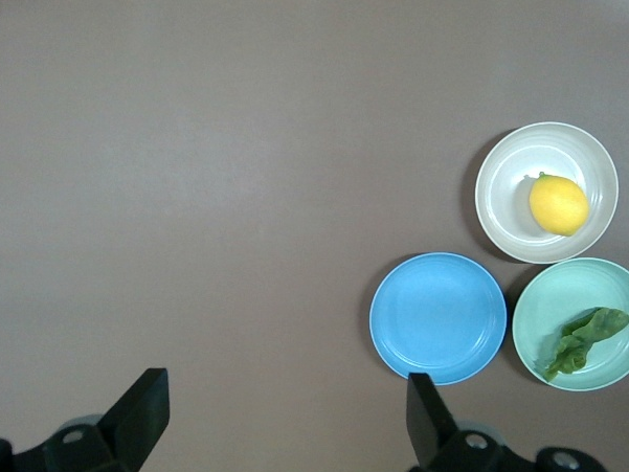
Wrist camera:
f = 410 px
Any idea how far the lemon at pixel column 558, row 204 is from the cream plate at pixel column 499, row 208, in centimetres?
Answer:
7.6 centimetres
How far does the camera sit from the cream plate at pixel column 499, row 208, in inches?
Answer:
23.0 inches
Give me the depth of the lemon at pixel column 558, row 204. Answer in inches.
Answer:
20.8 inches
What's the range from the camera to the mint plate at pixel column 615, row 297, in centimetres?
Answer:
58.8 centimetres
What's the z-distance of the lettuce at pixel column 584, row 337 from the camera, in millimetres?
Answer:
582 millimetres
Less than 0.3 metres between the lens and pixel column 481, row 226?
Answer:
no
